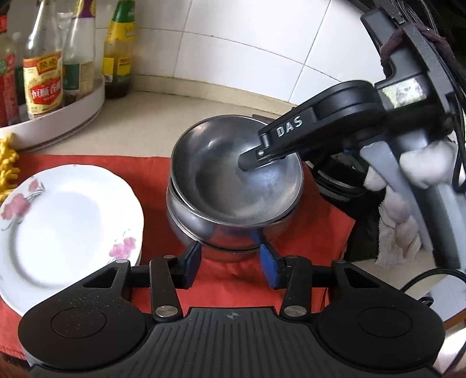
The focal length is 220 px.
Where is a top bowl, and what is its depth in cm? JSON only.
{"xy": [233, 171], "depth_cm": 17.2}
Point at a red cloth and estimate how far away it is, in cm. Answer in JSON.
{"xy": [314, 233], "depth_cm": 25.1}
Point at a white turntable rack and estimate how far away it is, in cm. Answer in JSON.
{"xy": [58, 116], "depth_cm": 23.3}
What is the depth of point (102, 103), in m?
0.342
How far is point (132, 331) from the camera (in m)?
0.049
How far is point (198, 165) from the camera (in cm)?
17.2
